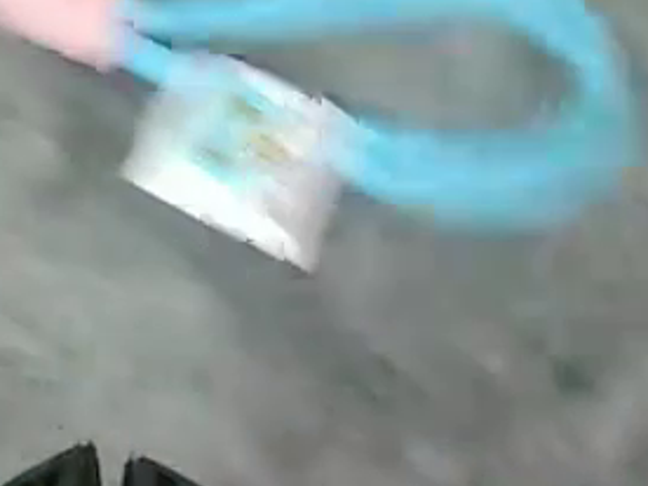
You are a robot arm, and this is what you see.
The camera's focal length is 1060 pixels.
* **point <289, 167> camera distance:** 7.4 in.
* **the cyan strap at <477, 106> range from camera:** 7.7 in.
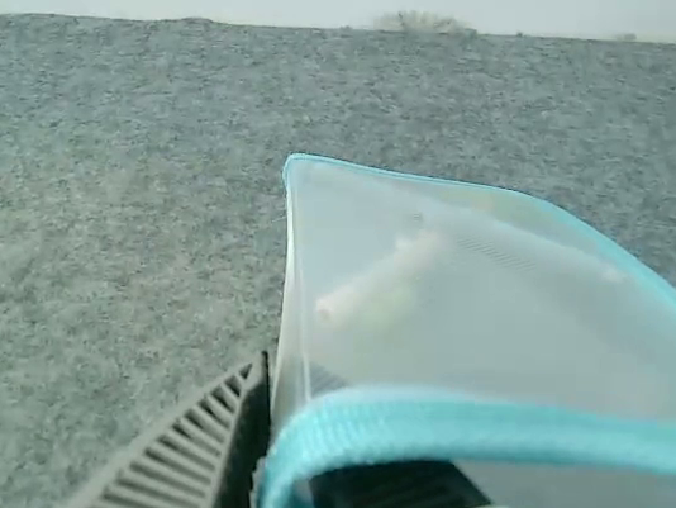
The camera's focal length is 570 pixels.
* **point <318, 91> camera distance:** 13.1 in.
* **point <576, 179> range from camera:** 11.7 in.
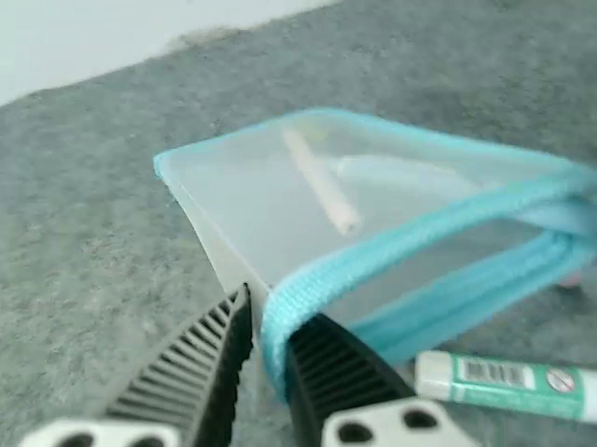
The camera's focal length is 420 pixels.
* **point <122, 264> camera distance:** 9.4 in.
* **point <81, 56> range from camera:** 13.8 in.
